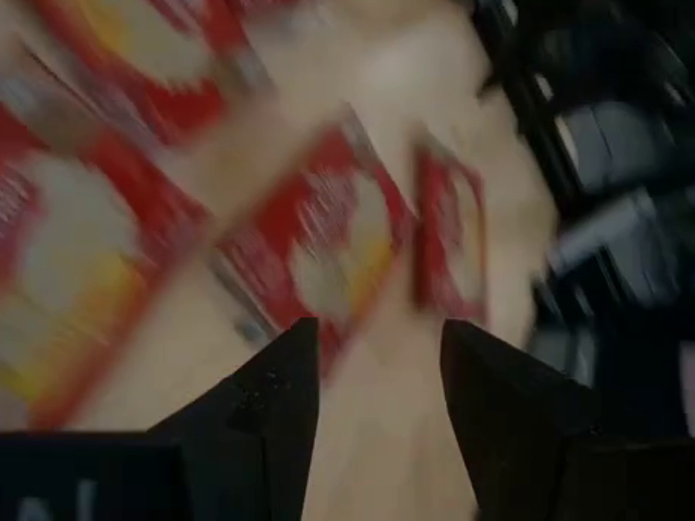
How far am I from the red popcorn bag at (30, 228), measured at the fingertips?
15.3 centimetres away.
